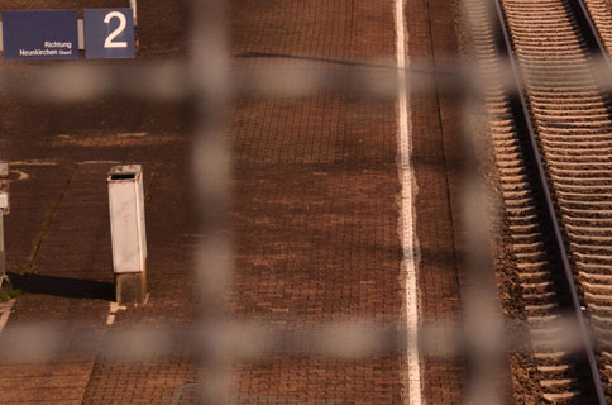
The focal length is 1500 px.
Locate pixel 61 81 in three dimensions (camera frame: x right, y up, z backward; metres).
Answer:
(-3.04, 1.51, -18.96)

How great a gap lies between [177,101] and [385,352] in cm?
739

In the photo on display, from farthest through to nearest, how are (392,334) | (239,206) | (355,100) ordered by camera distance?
(355,100), (239,206), (392,334)

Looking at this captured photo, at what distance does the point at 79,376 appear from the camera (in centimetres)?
1097

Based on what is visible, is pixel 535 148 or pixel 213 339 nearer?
pixel 213 339

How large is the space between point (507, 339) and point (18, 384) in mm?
3566

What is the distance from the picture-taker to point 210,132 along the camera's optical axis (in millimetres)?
16713

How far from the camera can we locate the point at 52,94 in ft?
60.6

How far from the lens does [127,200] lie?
12.2m

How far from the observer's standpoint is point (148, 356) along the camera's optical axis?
11.3 m

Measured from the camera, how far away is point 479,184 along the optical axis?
14.8m

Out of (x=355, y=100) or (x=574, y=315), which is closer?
(x=574, y=315)

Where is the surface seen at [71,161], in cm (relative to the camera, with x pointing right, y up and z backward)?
(-244, 44, -1596)

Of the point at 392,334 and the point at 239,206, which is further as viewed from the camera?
the point at 239,206

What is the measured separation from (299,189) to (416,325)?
141 inches

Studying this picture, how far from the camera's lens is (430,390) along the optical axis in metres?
10.4

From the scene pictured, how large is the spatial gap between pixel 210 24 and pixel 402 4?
2.83m

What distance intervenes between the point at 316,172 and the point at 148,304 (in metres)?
3.46

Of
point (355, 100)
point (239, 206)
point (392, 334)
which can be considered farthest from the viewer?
point (355, 100)

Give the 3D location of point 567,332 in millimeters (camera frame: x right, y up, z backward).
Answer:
(1985, -989, -11391)

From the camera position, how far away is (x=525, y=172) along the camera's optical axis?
15129 millimetres

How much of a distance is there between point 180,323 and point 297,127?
531 centimetres

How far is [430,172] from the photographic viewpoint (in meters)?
15.1
